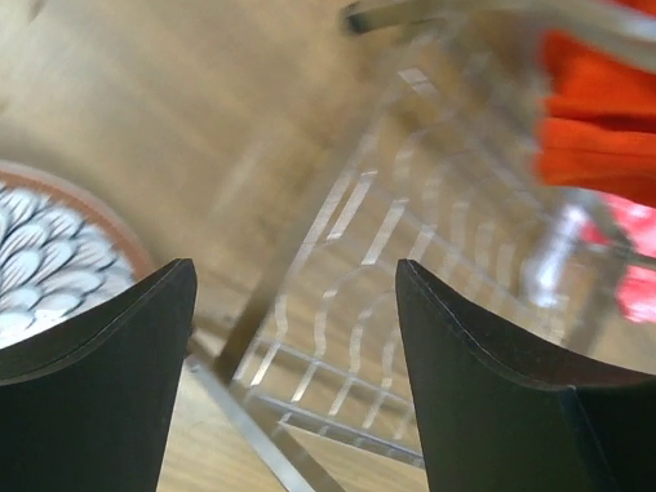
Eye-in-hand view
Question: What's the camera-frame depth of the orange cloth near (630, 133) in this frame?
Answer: 315 mm.

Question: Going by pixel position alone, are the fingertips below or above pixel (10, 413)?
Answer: Above.

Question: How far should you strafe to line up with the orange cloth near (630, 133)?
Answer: 206 mm to the right.

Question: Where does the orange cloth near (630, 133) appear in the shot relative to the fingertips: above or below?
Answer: Above.

